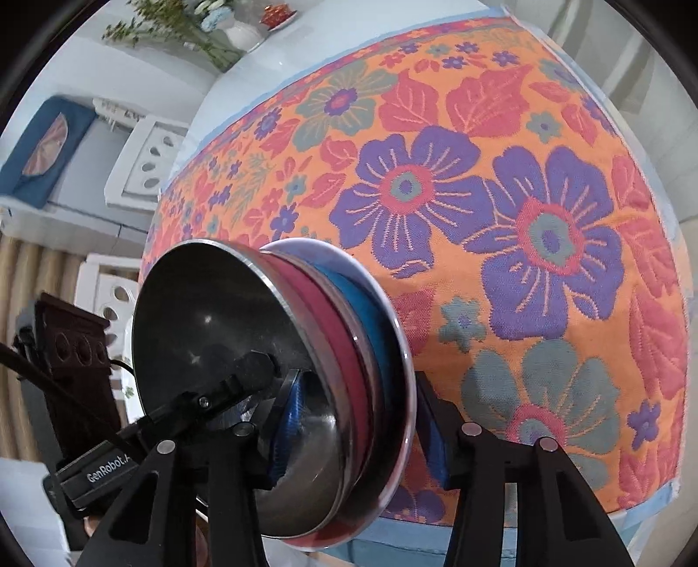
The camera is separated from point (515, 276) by 12.1 centimeters.
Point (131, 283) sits 53.2 centimeters from the camera.
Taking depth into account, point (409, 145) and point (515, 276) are 11.9 centimeters apart.
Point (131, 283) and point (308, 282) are 72.8 centimeters apart.
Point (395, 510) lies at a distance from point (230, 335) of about 14.4 centimeters.
